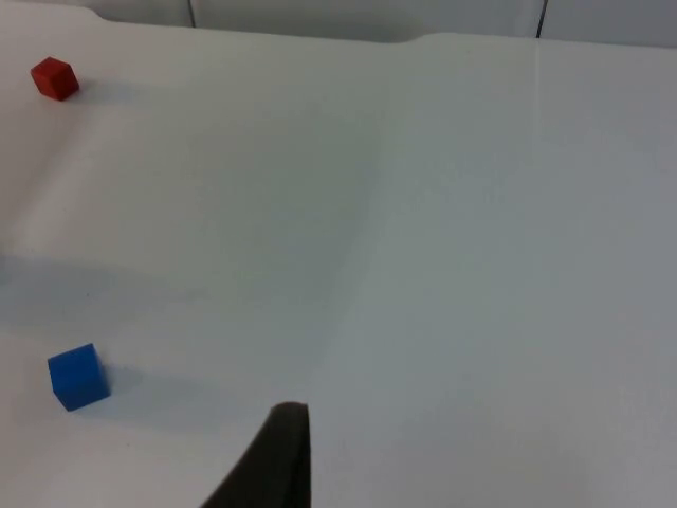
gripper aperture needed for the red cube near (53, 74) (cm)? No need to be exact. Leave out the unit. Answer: 4
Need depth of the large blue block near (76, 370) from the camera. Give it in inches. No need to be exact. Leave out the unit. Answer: 16
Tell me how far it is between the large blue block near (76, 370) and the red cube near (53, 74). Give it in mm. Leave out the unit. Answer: 352
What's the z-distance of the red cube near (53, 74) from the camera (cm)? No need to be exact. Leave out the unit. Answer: 63
